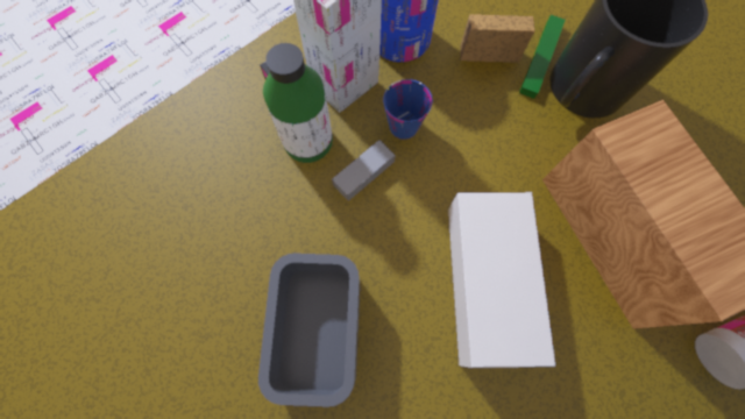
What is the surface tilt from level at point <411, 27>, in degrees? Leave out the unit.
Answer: 90
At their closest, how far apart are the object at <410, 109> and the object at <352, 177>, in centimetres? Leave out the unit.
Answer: 1.9
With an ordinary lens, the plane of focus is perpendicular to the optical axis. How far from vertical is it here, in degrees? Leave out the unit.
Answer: 72
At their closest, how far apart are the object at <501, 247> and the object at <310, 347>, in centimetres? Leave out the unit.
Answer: 9.4
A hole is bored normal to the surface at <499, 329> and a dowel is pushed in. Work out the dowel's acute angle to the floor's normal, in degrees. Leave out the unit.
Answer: 0
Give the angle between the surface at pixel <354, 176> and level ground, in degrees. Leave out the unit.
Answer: 0
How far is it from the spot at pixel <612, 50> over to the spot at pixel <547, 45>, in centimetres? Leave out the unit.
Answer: 12.4
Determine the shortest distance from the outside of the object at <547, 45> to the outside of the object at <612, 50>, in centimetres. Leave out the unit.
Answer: 0.7
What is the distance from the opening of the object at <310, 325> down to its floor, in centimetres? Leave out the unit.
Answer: 4.6
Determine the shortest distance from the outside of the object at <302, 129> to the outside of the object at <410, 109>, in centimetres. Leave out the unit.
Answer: 5.7
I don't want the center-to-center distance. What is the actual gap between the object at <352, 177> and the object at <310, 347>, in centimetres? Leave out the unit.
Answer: 7.0
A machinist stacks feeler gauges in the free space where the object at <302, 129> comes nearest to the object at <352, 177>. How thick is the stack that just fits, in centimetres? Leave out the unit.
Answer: 3.2
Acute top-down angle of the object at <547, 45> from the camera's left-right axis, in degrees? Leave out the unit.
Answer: 66
